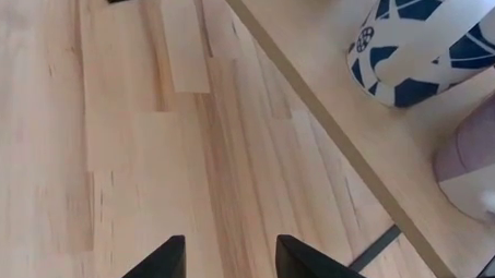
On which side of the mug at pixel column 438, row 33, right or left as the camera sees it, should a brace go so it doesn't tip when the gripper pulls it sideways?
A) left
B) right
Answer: A) left
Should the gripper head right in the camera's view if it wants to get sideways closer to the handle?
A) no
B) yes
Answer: B) yes
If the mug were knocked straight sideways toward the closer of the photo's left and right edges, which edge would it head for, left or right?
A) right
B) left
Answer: A) right
